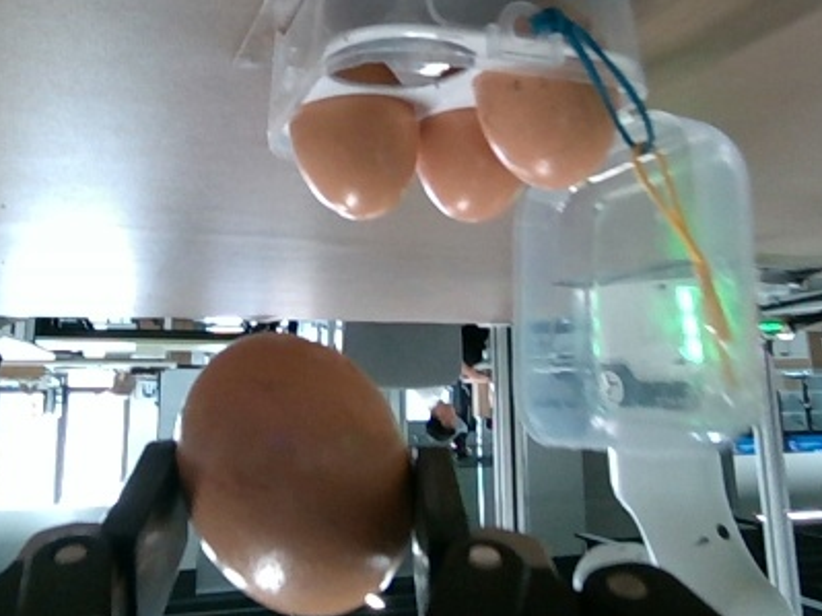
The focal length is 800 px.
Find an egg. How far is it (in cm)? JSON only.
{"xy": [293, 460], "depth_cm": 14.4}
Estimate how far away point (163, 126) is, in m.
0.360
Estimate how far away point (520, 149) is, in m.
0.222
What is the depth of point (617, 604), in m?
0.103
